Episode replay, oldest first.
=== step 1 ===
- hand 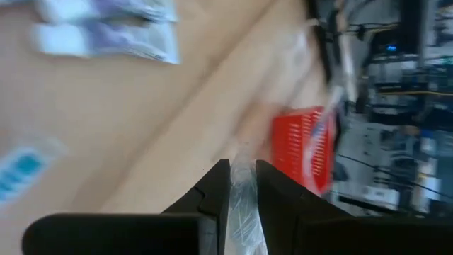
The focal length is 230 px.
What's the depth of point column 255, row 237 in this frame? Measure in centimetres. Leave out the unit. 12.3
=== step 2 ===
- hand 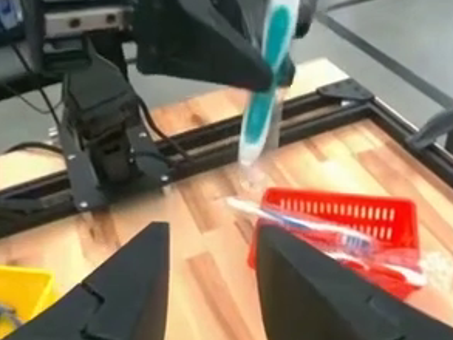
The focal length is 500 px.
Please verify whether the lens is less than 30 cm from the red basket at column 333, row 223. Nope
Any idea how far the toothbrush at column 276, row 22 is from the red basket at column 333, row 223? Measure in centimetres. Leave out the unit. 35.8
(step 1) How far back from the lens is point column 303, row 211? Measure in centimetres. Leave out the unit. 6.1
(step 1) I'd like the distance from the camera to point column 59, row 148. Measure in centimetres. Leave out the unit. 15.1
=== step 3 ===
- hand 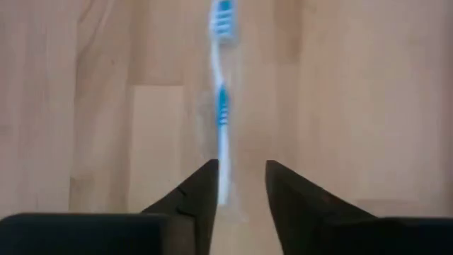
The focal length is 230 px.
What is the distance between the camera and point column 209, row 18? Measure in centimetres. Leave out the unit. 18.7
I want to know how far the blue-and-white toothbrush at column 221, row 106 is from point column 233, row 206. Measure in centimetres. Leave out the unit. 8.0
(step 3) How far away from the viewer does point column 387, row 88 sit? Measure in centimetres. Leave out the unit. 17.9
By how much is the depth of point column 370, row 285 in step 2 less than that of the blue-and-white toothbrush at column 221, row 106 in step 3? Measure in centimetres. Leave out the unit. 10.5
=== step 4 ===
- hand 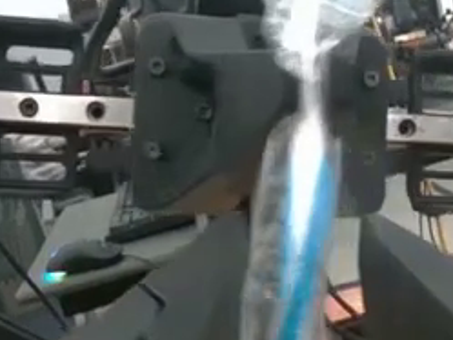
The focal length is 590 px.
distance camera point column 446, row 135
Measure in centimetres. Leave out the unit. 19.5
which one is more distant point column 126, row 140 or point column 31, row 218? point column 31, row 218
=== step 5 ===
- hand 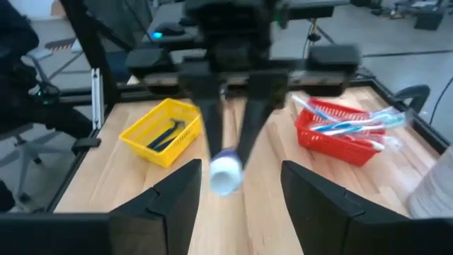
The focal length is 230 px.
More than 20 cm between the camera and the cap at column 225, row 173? Nope
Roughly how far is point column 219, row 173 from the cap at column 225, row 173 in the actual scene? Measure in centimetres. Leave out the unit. 0.3
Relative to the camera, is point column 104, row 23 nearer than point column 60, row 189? Nope
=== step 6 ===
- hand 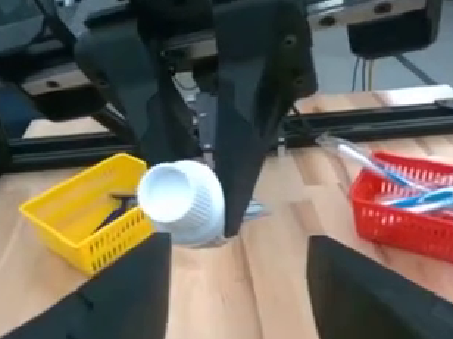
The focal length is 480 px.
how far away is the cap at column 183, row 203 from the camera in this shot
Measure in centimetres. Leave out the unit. 11.6
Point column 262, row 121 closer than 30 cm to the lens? Yep
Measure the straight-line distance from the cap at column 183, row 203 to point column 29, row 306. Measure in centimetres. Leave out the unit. 41.5
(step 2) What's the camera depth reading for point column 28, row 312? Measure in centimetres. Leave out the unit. 51.1
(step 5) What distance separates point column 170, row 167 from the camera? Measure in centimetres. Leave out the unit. 45.5
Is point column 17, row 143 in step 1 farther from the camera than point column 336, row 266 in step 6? Yep
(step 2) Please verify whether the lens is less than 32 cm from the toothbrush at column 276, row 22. Yep
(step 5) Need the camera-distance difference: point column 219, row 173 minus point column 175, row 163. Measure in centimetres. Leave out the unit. -34.0
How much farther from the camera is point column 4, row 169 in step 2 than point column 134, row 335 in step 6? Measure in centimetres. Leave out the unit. 64.1
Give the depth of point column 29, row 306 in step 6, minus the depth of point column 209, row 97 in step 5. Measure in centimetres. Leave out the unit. 28.6
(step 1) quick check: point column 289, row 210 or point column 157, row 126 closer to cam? point column 289, row 210
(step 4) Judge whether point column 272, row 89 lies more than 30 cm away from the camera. Nope
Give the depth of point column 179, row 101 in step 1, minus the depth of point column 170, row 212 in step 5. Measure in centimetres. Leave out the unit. 15.8
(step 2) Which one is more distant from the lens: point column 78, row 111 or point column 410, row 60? point column 410, row 60
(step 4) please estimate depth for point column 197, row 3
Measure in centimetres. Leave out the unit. 21.3
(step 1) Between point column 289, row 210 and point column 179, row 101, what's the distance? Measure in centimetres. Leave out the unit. 17.2
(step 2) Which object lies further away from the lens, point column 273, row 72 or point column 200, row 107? point column 200, row 107
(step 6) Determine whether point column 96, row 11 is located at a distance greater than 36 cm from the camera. Nope
